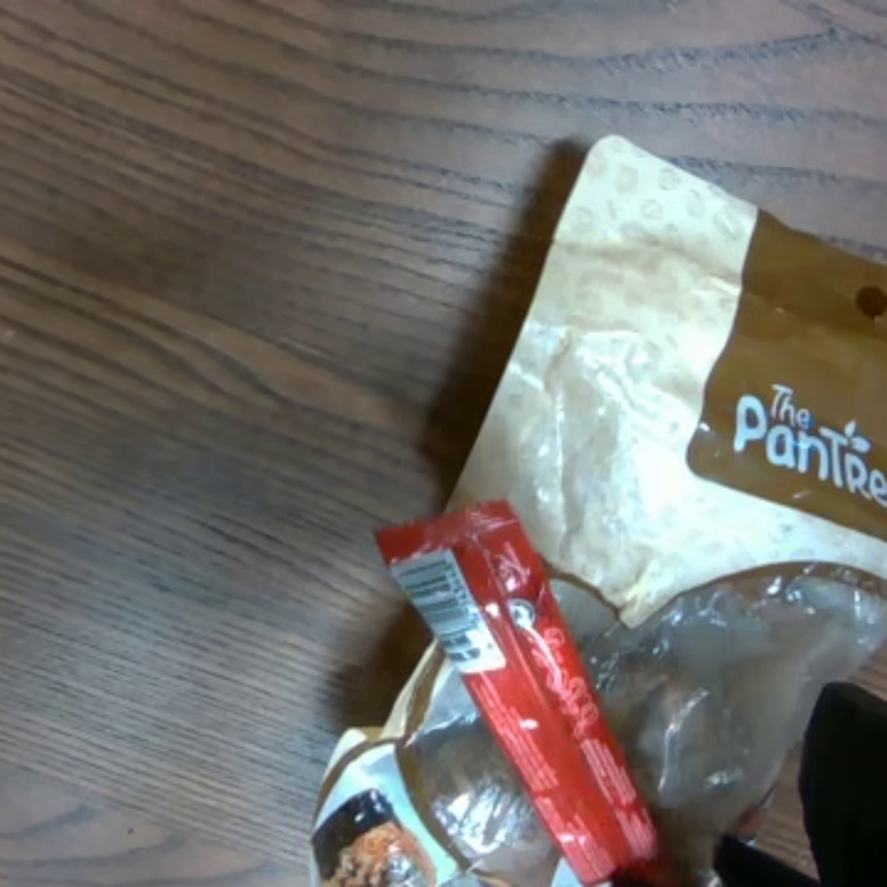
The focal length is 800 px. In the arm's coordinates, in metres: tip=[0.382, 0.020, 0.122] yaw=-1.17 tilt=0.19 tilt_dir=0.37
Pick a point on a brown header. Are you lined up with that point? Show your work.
Brown header: at (841, 383)
Spot straight below the gripper: (360, 448)
Gap right in the image: about 0.117 m
Gap up in the image: about 0.022 m
Image right, in the arm's axes = (cos(yaw), sin(yaw)) = (cos(-1.17), sin(-1.17)) = (0.390, -0.921)
Image up, in the arm's axes = (-sin(yaw), cos(yaw)) = (0.921, 0.390)
Move = gap right * image right + gap up * image up = 0.117 * (0.390, -0.921) + 0.022 * (0.921, 0.390) = (0.066, -0.099) m
New position = tip + move = (0.382, 0.020) + (0.066, -0.099) = (0.448, -0.079) m
Length of the move = sqrt(0.066^2 + (-0.099)^2) = 0.119 m
Lined up (within 0.02 m)? 0.119 >= 0.02, so no
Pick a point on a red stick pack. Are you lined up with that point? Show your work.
Red stick pack: at (464, 562)
Spot straight below the gripper: (360, 448)
Gap right in the image: about 0.023 m
Gap up in the image: about -0.014 m
Image right, in the arm's axes = (cos(yaw), sin(yaw)) = (cos(-1.17), sin(-1.17)) = (0.390, -0.921)
Image up, in the arm's axes = (-sin(yaw), cos(yaw)) = (0.921, 0.390)
Move = gap right * image right + gap up * image up = 0.023 * (0.390, -0.921) + (-0.014) * (0.921, 0.390) = (-0.004, -0.027) m
New position = tip + move = (0.382, 0.020) + (-0.004, -0.027) = (0.378, -0.007) m
Length of the move = sqrt((-0.004)^2 + (-0.027)^2) = 0.027 m
Lined up (within 0.02 m)? 0.027 >= 0.02, so no
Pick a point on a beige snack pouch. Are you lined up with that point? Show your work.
Beige snack pouch: at (782, 422)
Spot straight below the gripper: (360, 448)
Gap right in the image: about 0.101 m
Gap up in the image: about 0.014 m
Image right, in the arm's axes = (cos(yaw), sin(yaw)) = (cos(-1.17), sin(-1.17)) = (0.390, -0.921)
Image up, in the arm's axes = (-sin(yaw), cos(yaw)) = (0.921, 0.390)
Move = gap right * image right + gap up * image up = 0.101 * (0.390, -0.921) + 0.014 * (0.921, 0.390) = (0.052, -0.088) m
New position = tip + move = (0.382, 0.020) + (0.052, -0.088) = (0.434, -0.068) m
Length of the move = sqrt(0.052^2 + (-0.088)^2) = 0.102 m
Lined up (within 0.02 m)? 0.102 >= 0.02, so no
